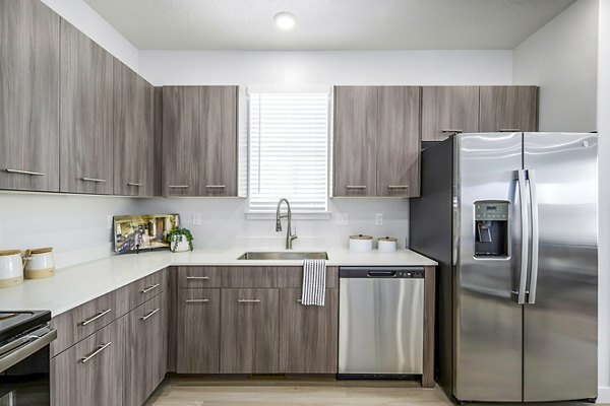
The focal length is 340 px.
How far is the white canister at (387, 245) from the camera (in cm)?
291.6
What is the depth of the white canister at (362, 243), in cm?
292.8
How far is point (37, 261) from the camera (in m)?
1.845
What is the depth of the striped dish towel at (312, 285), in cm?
238.3
